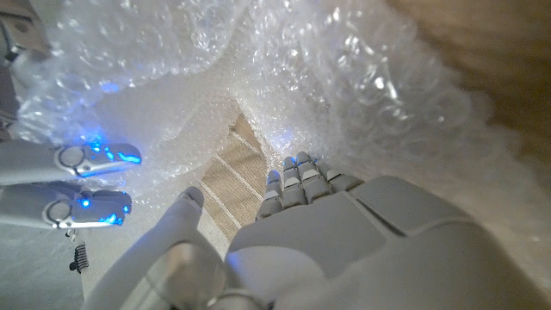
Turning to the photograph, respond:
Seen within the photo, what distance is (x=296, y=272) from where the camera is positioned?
0.05 m

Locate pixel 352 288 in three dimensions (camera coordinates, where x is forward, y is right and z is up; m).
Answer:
(0.047, 0.020, -0.029)

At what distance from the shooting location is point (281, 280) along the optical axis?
5.1 cm

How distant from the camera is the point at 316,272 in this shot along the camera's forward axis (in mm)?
51

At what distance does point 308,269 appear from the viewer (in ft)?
0.17

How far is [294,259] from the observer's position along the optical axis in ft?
0.18

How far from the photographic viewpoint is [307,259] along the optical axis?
0.06 m

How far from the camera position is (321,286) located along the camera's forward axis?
49 millimetres

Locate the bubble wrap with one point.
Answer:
(362,86)

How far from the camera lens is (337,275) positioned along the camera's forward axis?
0.162 ft
